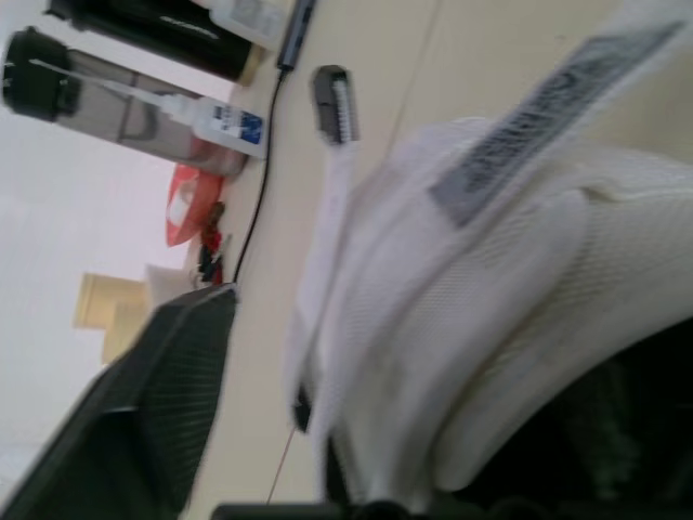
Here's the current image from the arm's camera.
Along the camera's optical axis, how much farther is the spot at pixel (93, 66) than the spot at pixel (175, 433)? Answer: 323 millimetres.
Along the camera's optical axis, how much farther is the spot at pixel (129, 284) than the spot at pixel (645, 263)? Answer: 464 millimetres.
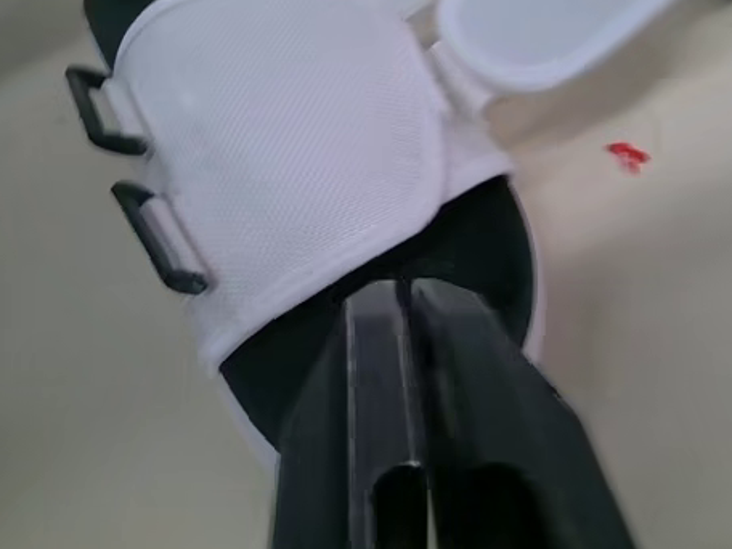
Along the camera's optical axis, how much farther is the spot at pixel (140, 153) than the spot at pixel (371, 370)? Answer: 100 millimetres.
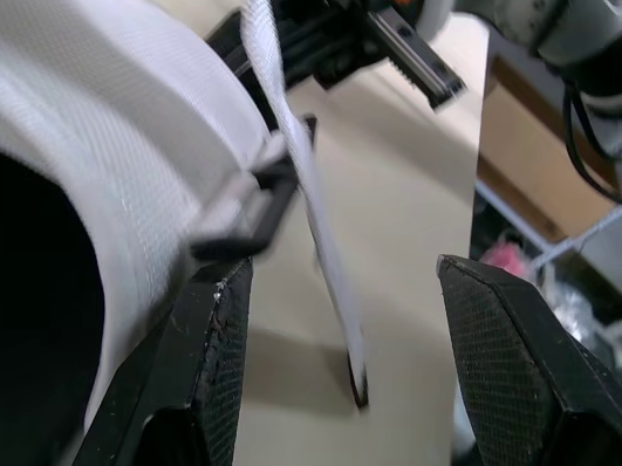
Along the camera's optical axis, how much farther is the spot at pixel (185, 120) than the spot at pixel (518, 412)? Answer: 33 millimetres.
